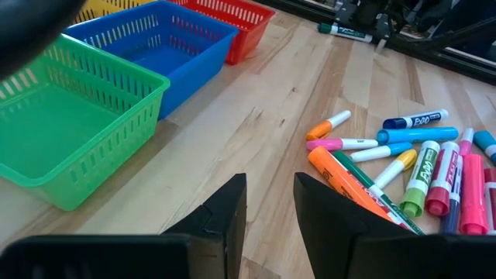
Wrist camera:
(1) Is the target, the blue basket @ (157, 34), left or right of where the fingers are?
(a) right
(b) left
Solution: b
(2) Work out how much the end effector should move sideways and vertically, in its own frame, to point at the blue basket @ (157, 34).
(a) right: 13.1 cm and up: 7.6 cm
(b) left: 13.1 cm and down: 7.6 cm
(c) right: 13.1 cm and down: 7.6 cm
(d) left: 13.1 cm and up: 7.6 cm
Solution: d
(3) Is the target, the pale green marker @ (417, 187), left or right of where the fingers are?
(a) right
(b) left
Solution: a
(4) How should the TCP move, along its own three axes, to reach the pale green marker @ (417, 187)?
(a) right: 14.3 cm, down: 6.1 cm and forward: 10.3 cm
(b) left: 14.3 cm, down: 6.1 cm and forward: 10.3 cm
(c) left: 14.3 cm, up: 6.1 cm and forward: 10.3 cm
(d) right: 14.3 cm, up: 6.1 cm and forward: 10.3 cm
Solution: a
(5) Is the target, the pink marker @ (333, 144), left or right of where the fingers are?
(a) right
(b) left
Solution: a
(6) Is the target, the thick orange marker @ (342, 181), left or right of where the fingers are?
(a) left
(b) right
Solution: b
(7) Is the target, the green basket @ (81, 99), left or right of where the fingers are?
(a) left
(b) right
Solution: a
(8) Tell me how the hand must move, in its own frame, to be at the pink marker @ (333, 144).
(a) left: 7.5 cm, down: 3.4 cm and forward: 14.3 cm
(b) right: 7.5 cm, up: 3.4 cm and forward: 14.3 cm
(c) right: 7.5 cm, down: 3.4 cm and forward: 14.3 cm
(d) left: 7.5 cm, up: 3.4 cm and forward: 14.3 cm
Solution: c
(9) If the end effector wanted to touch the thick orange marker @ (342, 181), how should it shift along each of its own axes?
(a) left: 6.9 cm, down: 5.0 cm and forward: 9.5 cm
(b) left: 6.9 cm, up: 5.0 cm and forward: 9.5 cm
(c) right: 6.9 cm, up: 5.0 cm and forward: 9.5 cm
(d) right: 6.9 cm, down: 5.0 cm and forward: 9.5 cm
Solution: d
